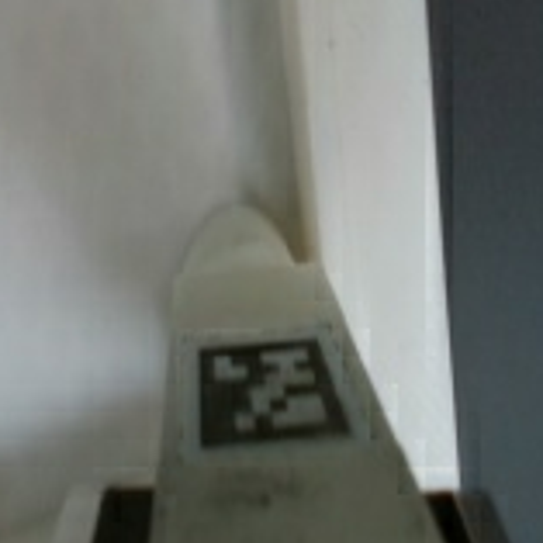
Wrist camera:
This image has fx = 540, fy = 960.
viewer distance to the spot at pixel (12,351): 14.1 centimetres
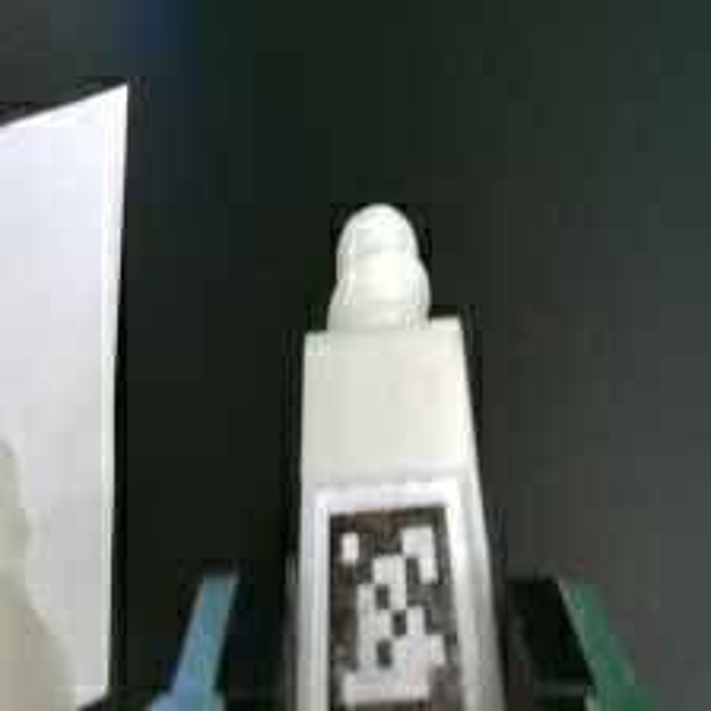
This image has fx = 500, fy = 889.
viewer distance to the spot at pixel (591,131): 15.5 centimetres
